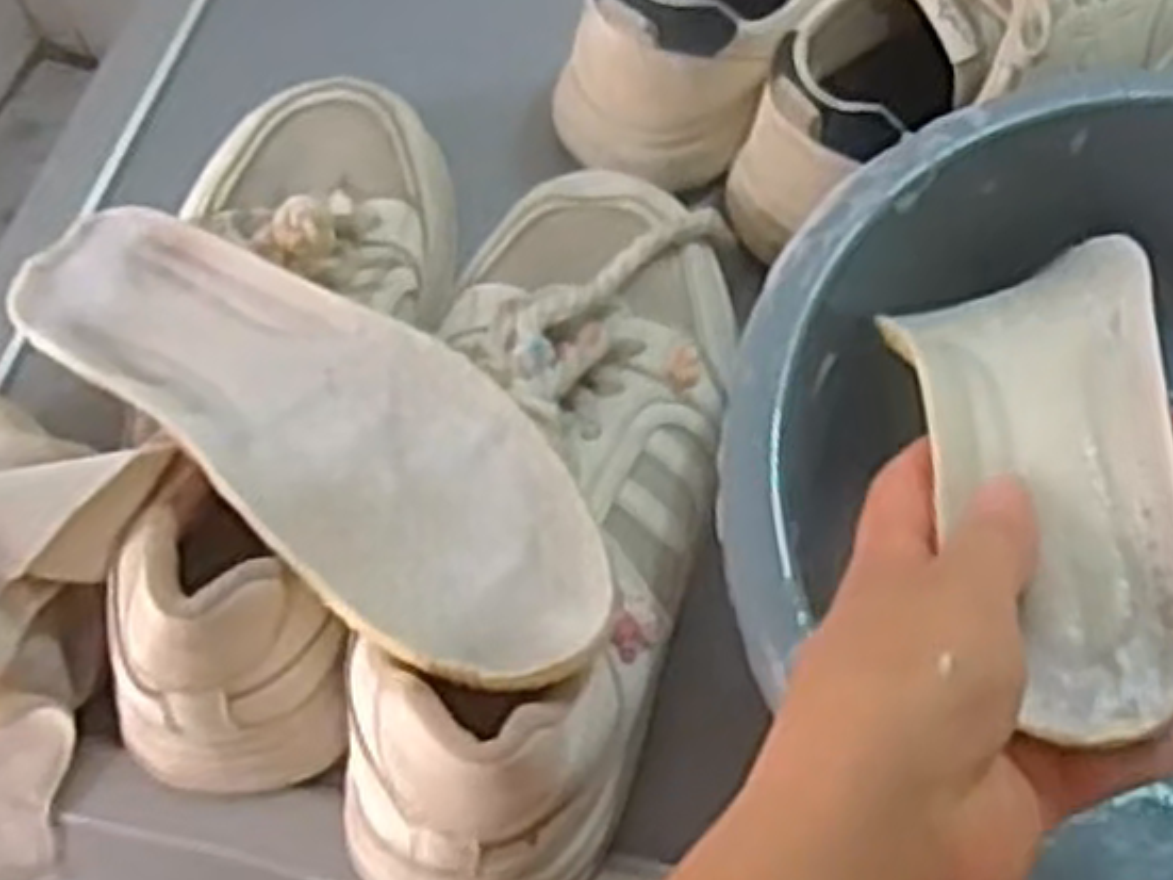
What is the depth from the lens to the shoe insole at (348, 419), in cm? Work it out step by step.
Edge pixels: (84, 219), (586, 664)
True size across the view ~ 20.7 cm
Size in pixels = sqrt((586 - 84)**2 + (664 - 219)**2) = 671 px
Focal length ~ 1570 px
Distance = focal length * true size / size in pixels = 1570 * 20.7 / 671 = 48.4 cm
